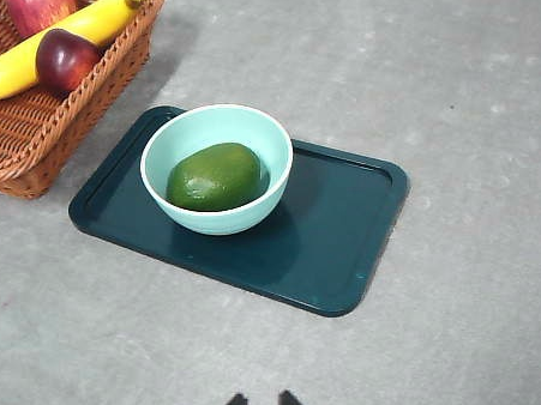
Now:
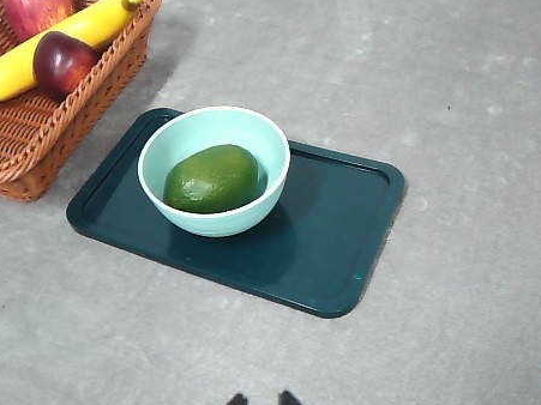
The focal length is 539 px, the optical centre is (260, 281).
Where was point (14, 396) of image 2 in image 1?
[16, 393]
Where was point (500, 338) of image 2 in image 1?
[503, 338]
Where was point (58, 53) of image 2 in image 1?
[60, 50]
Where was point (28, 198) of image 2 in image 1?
[30, 195]
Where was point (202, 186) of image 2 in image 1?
[204, 184]
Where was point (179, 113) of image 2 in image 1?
[181, 111]
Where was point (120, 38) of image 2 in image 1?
[123, 36]
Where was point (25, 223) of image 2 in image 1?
[27, 221]
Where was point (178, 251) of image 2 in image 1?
[180, 249]
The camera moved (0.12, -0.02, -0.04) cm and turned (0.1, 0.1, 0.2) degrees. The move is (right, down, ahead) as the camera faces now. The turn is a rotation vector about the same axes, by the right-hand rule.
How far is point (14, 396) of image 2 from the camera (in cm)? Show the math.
Match in image 1: (16, 393)
Lens distortion: small
Without the rotation = (16, 393) rotated by (-0.1, -0.1, -0.2) degrees = (15, 395)
Shift in x = 15 - 14 = 1 px, too small to triangulate
Depth ≈ 39.4 cm
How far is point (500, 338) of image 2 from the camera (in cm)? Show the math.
Match in image 1: (503, 338)
Lens distortion: small
Without the rotation = (503, 338) rotated by (-0.1, -0.1, -0.2) degrees = (502, 338)
Shift in x = 502 - 500 = 2 px, too small to triangulate
Depth ≈ 38.8 cm
